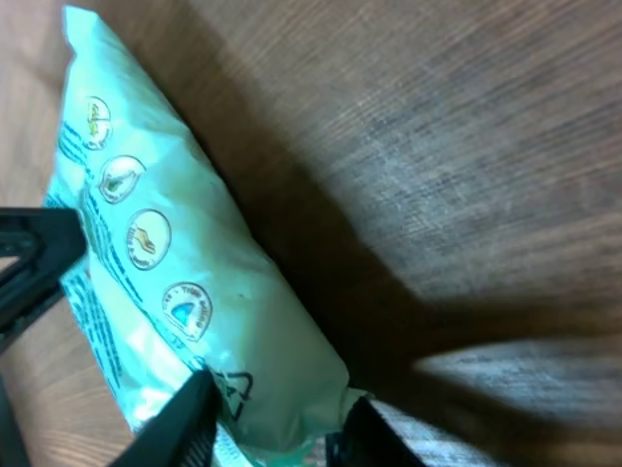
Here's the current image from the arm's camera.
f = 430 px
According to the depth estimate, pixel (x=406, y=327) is 9 cm from the camera.
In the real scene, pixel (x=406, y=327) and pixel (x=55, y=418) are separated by 35 cm, point to point.
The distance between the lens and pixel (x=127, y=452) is 6 cm.
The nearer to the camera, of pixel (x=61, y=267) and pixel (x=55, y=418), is pixel (x=61, y=267).
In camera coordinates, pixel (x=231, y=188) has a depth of 12 cm.
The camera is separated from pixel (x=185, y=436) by 6 cm.
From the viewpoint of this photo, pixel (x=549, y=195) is 7 cm away.
